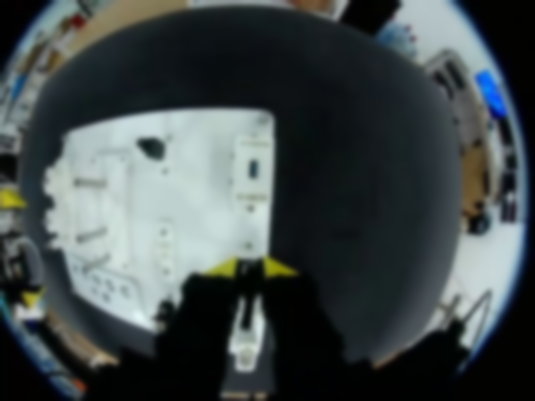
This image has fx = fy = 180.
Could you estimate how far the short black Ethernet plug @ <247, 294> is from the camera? Looks like 8.6 centimetres.
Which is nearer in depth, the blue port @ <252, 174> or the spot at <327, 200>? It looks like the blue port @ <252, 174> is nearer.
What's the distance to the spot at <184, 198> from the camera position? I'd say 14.4 centimetres.
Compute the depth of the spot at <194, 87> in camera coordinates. Estimated at 14.8 centimetres.
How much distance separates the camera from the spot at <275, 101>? 15.3 centimetres from the camera.
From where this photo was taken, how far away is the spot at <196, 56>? Somewhere near 14.7 centimetres.
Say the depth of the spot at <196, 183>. It's roughly 14.4 centimetres from the lens.
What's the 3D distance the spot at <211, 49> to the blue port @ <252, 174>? Around 16.5 centimetres.
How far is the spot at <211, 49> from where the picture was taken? About 14.8 centimetres.
